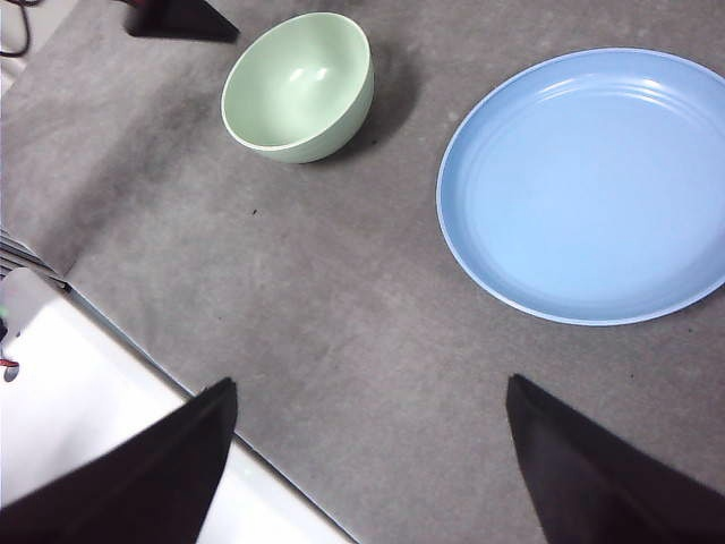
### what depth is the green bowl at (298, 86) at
About 47.4 centimetres

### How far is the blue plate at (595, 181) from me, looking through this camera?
About 35.2 centimetres

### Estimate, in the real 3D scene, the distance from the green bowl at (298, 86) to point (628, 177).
About 29.3 centimetres

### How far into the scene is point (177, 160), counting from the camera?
About 51.6 centimetres

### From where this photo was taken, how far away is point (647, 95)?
About 35.9 centimetres

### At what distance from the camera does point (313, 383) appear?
About 37.4 centimetres

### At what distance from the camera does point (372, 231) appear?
About 40.3 centimetres

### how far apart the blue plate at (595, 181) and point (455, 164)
About 9.6 centimetres

